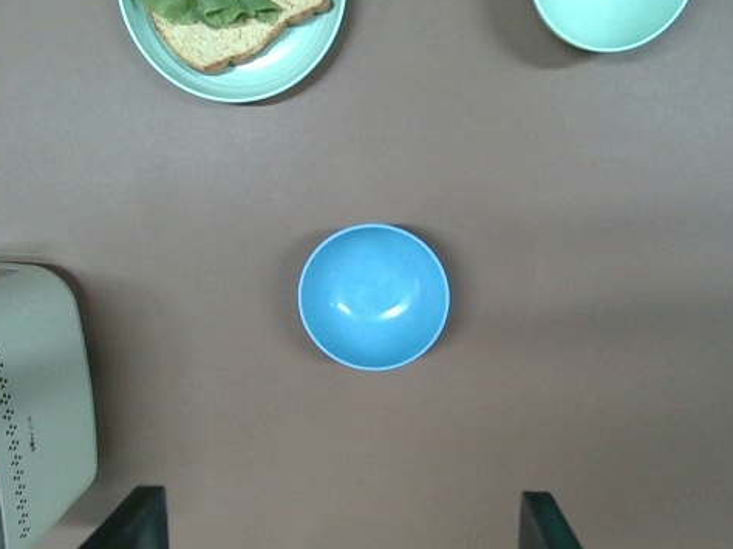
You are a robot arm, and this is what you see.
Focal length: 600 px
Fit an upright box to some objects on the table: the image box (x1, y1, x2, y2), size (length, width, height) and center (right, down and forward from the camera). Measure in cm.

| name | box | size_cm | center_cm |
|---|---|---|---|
| blue bowl | [298, 224, 450, 371] | [13.7, 13.2, 3.7] | [0.8, 2.1, 57.6] |

